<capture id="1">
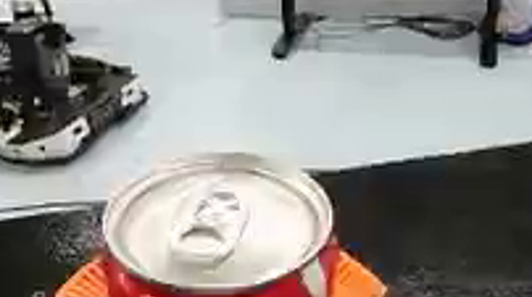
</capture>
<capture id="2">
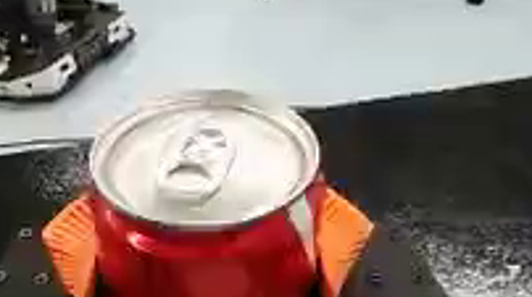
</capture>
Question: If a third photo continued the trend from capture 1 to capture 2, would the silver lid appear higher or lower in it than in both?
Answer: higher

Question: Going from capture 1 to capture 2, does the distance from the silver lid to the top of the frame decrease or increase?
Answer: decrease

